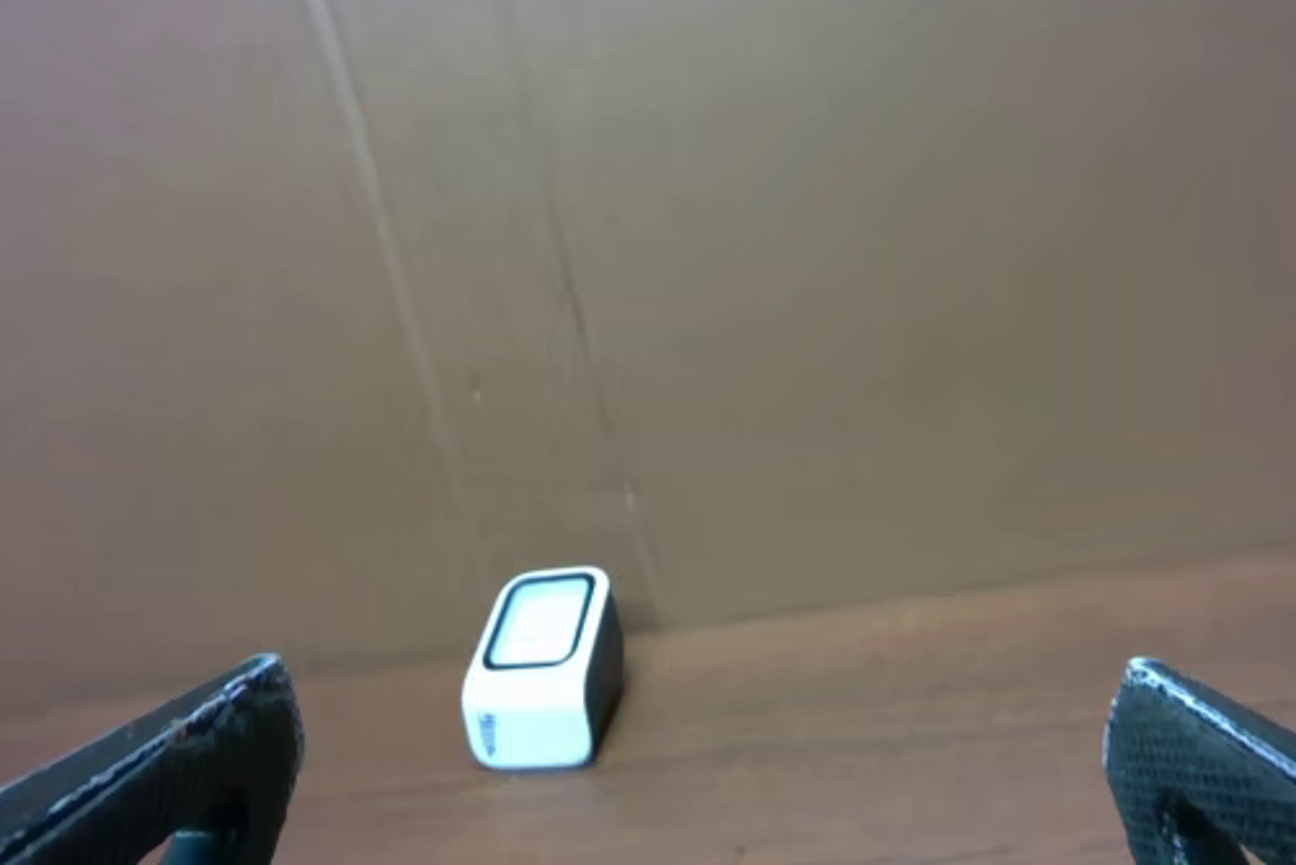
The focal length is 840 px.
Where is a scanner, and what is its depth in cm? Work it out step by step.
Position in the image: (546, 672)
Edges: (542, 571), (542, 770)
Size in pixels = 770 - 571 = 199 px
Physical size ~ 13.9 cm
Depth = focal length * physical size / size in pixels = 840 * 13.9 / 199 = 58.7 cm
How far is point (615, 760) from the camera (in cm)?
55.4
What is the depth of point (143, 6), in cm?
63.6
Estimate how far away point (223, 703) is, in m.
0.081
